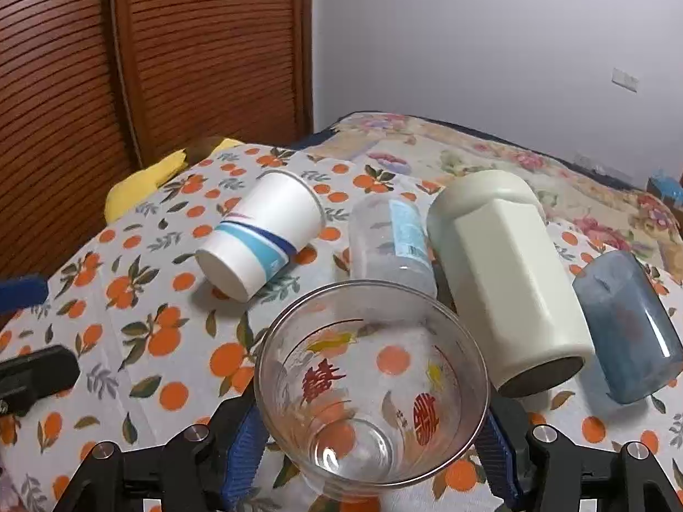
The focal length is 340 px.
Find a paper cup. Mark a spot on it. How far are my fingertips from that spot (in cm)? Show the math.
Where the fingertips would meet: pixel (371, 371), depth ~ 12.9 cm
Paper cup: pixel (281, 214), depth ~ 22.8 cm
Ahead = object depth - fingertip depth = 22.8 - 12.9 = 9.9 cm
Right of the fingertips ~ -6.1 cm
Down from the fingertips ~ -8.0 cm
Straight-line distance = sqrt(ahead**2 + right**2 + down**2) = sqrt(9.9**2 + (-6.1)**2 + (-8.0)**2) = 14.1 cm
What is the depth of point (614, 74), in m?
1.290
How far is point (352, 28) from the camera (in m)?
1.734
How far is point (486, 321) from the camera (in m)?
0.173
